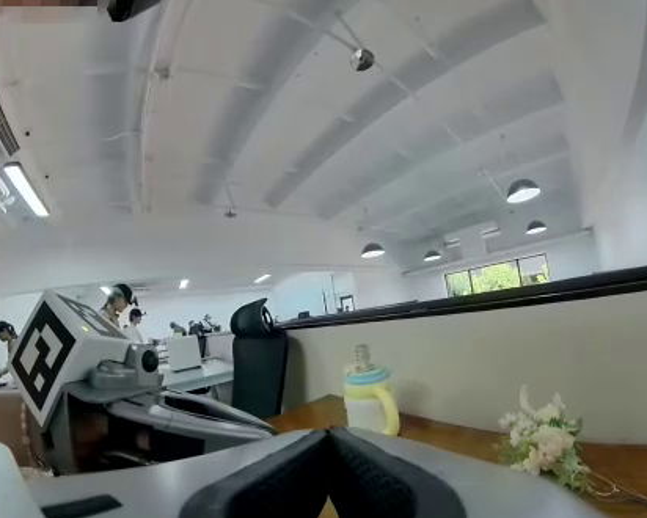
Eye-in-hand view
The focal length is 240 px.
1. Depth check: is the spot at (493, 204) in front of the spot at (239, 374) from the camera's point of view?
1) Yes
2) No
2
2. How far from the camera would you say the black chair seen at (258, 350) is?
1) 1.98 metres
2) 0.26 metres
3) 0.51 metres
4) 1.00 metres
4
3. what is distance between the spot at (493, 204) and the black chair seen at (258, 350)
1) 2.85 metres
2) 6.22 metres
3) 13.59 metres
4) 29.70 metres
2
